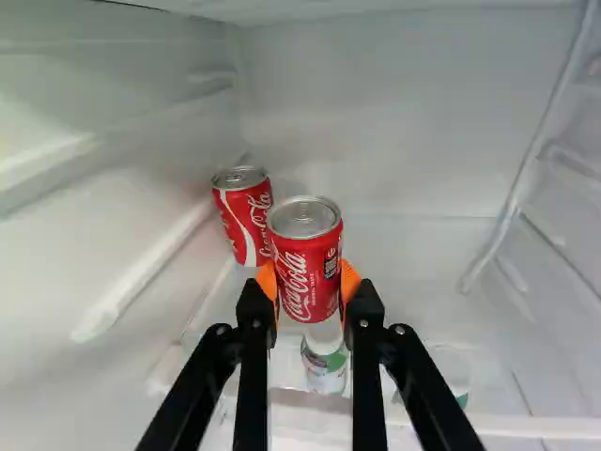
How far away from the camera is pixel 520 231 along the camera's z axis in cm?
30.3

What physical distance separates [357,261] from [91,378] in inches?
13.93

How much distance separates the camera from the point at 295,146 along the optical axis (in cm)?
30.7

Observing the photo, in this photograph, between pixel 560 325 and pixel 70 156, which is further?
pixel 560 325

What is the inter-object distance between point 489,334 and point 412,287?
128 mm

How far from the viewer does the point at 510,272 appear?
319 millimetres

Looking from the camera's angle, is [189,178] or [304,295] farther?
[189,178]

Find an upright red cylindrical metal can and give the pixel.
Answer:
(304, 255)

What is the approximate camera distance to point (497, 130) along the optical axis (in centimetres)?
26.2

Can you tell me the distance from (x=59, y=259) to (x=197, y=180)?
0.412 ft

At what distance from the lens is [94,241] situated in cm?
13.0

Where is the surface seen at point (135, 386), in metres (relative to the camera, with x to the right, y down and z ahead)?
(-0.129, 0.111, 0.161)

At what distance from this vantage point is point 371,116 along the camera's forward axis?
0.895 ft

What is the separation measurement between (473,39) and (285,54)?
19.6 centimetres

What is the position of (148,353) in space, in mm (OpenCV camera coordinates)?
(-127, 92, 172)

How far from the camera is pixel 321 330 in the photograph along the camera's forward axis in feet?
0.773

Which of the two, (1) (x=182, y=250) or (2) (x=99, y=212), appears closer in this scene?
(2) (x=99, y=212)

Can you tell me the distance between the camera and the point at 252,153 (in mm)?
318
